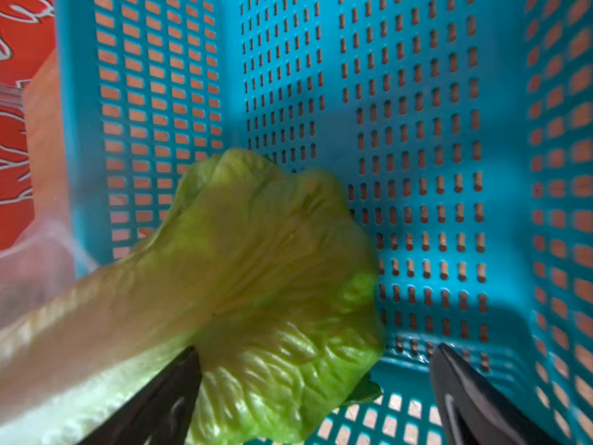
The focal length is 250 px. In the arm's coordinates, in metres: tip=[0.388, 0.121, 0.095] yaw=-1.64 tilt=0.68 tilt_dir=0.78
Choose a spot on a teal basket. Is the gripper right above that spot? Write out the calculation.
Teal basket: at (489, 119)
Where the gripper would land: (348, 329)
Gap right in the image ~ 0.055 m
Gap up in the image ~ 0.098 m
Image right, in the arm's axes = (cos(yaw), sin(yaw)) = (cos(-1.64), sin(-1.64)) = (-0.069, -0.998)
Image up, in the arm's axes = (-sin(yaw), cos(yaw)) = (0.998, -0.069)
Move = gap right * image right + gap up * image up = 0.055 * (-0.069, -0.998) + 0.098 * (0.998, -0.069) = (0.094, -0.062) m
Goal = tip + move = (0.388, 0.121) + (0.094, -0.062) = (0.482, 0.059) m
Length of the move = sqrt(0.094**2 + (-0.062)**2) = 0.113 m
Lined up (within 0.02 m)? 0.113 >= 0.02, so no
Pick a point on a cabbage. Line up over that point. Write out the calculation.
Cabbage: at (249, 280)
Where the gripper would land: (348, 329)
Gap right in the image ~ -0.039 m
Gap up in the image ~ 0.022 m
Image right, in the arm's axes = (cos(yaw), sin(yaw)) = (cos(-1.64), sin(-1.64)) = (-0.069, -0.998)
Image up, in the arm's axes = (-sin(yaw), cos(yaw)) = (0.998, -0.069)
Move = gap right * image right + gap up * image up = -0.039 * (-0.069, -0.998) + 0.022 * (0.998, -0.069) = (0.025, 0.037) m
Goal = tip + move = (0.388, 0.121) + (0.025, 0.037) = (0.413, 0.158) m
Length of the move = sqrt(0.025**2 + 0.037**2) = 0.045 m
Lined up to begin with (within 0.02 m)? 0.045 >= 0.02, so no
